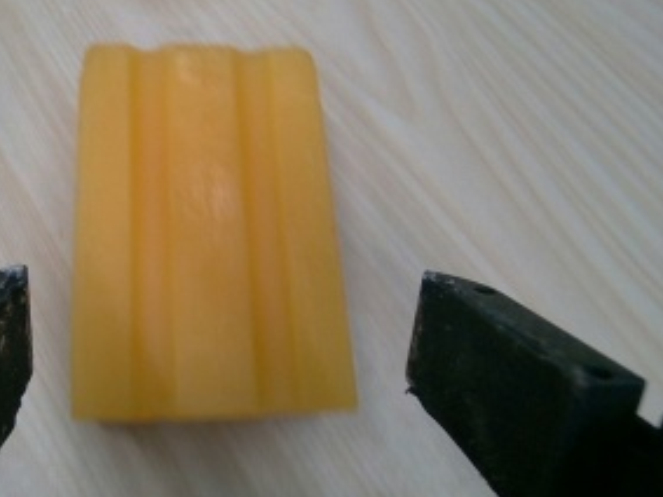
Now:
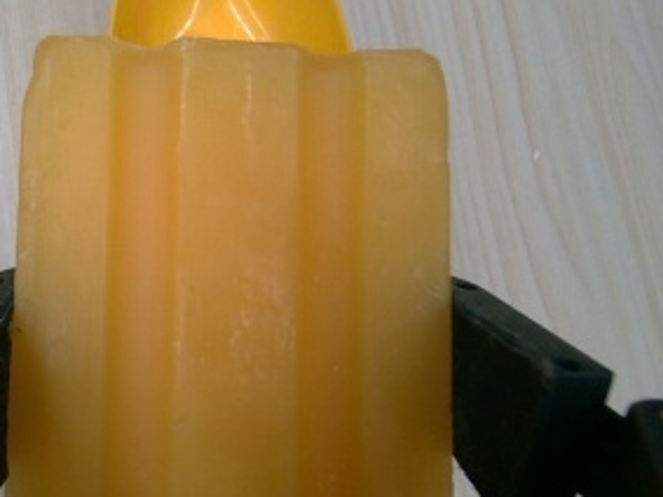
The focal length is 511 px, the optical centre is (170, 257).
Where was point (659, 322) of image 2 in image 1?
out of view
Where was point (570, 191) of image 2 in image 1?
out of view
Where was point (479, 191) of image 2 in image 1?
out of view
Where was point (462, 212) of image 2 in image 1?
out of view
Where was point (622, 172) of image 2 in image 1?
out of view
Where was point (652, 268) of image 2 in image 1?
out of view
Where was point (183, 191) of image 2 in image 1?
out of view
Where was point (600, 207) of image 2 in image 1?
out of view
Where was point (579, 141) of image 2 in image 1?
out of view
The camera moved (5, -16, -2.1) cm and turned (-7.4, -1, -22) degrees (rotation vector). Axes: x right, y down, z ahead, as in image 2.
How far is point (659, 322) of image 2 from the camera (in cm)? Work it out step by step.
Same point in image 1: out of view, so can't triangulate
Estimated depth ≈ 22.1 cm
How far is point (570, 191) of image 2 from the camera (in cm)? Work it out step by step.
Same point in image 1: out of view, so can't triangulate
Estimated depth ≈ 22.4 cm
